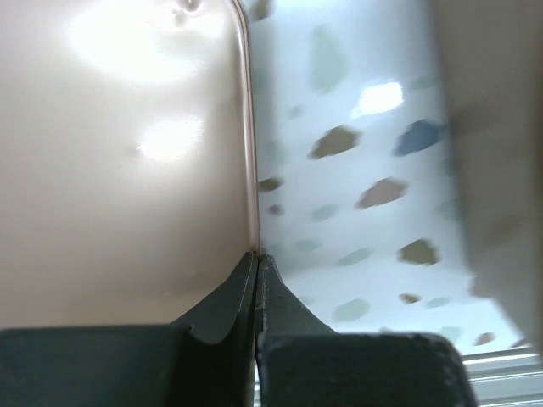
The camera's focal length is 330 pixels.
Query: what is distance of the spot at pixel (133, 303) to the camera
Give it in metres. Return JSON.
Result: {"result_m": 0.164}
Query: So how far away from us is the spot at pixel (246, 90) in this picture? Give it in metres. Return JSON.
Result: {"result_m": 0.118}
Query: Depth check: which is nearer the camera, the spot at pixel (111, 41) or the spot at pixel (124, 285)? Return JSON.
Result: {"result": "spot at pixel (111, 41)"}
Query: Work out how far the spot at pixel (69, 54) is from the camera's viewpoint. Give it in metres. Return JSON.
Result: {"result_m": 0.113}
